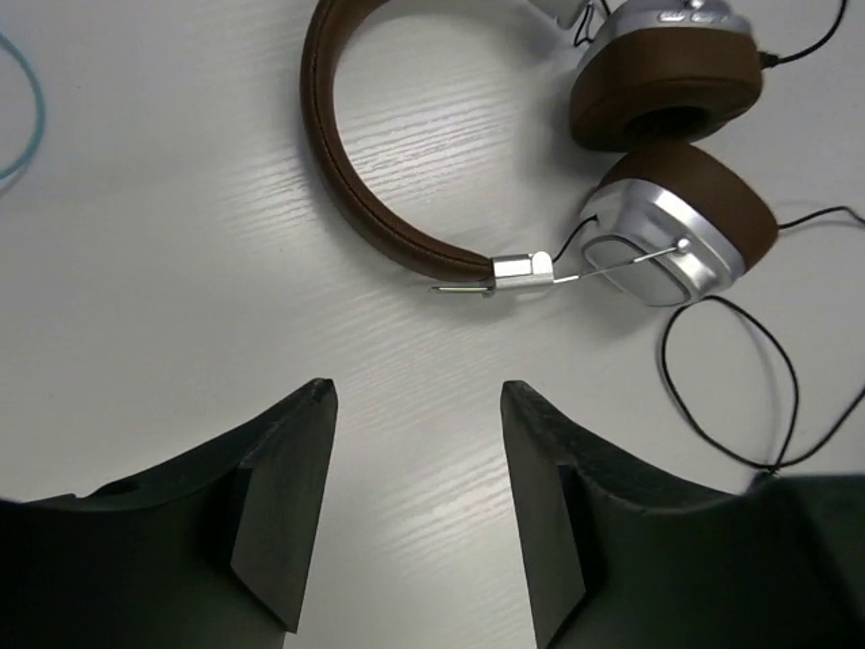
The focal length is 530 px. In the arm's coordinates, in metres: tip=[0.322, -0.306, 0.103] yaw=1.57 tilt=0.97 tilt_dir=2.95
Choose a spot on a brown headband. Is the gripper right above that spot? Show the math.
Brown headband: at (412, 249)
Going straight down, the gripper lands at: (370, 378)
Offset right in the picture ≈ 0.014 m
Offset up in the picture ≈ 0.053 m
Picture right, in the arm's axes = (cos(yaw), sin(yaw)) = (cos(1.57), sin(1.57)) = (0.001, 1.000)
Picture up, in the arm's axes = (-sin(yaw), cos(yaw)) = (-1.000, 0.001)
Move = offset right · picture right + offset up · picture up = 0.014 · (0.001, 1.000) + 0.053 · (-1.000, 0.001) = (-0.053, 0.014) m
Target = tip + move = (0.322, -0.306) + (-0.053, 0.014) = (0.269, -0.292) m
Distance to move = √((-0.053)² + 0.014²) = 0.055 m
Lined up (within 0.02 m)? 0.055 ≥ 0.02, so no
